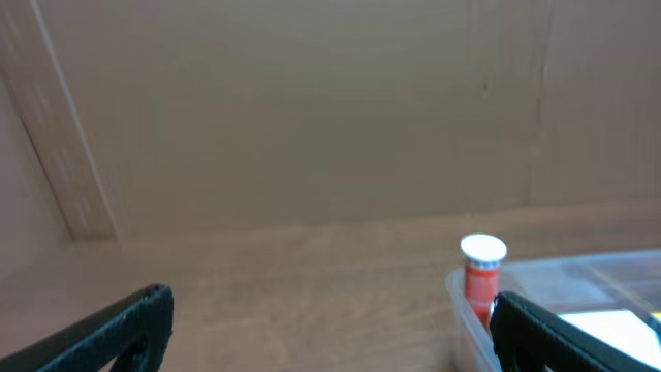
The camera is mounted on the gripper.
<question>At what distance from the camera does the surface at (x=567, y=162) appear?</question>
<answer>24.5 inches or so.</answer>
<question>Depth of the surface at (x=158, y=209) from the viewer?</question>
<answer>About 25.2 inches from the camera.</answer>
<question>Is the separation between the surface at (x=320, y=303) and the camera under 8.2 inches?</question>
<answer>nope</answer>
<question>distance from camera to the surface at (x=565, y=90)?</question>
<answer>Looks like 22.7 inches.</answer>
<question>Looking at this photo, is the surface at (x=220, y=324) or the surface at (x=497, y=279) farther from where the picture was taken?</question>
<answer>Farther: the surface at (x=220, y=324)</answer>
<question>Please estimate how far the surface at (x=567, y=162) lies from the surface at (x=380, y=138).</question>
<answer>Estimated: 14.0 inches.</answer>
